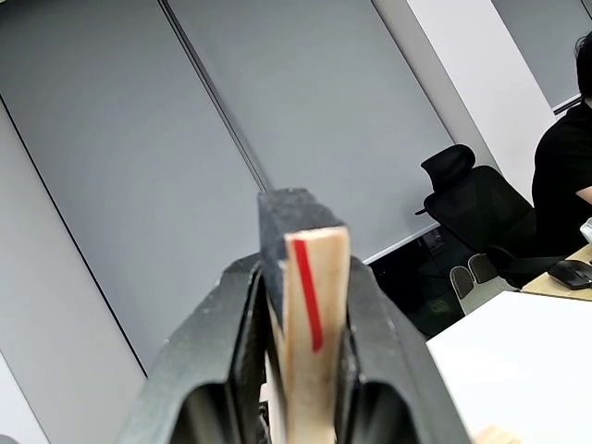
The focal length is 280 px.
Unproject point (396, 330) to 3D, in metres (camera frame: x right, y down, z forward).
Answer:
(0.022, 0.020, 0.060)

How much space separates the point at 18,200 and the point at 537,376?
1.626 meters

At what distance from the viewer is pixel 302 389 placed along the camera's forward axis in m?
0.068

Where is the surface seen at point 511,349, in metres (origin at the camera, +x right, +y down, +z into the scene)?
(0.352, 0.181, 0.457)

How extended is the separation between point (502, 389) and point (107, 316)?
1.440 m

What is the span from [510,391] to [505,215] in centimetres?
110.7

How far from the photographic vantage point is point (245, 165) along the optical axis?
1448 mm

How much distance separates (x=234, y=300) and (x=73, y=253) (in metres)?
1.555

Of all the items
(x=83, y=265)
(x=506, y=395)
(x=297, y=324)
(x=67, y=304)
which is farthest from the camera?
(x=83, y=265)

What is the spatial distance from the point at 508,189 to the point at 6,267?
1.964m

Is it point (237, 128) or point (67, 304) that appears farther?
point (237, 128)

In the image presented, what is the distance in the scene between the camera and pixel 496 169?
1395 mm

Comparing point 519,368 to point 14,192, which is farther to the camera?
point 14,192

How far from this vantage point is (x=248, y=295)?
0.070 m

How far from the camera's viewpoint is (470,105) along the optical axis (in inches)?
54.35

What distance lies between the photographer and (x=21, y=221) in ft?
3.443

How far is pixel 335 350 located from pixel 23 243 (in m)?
1.362

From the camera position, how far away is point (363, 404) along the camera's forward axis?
0.053 m

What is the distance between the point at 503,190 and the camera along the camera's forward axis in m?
1.280

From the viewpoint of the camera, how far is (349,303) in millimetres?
65

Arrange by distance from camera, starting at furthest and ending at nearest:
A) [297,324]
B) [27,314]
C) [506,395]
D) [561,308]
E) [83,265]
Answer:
[83,265] → [27,314] → [561,308] → [506,395] → [297,324]

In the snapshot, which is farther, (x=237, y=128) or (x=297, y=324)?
(x=237, y=128)

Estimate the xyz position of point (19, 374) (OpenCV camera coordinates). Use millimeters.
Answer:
(-763, 377, 759)
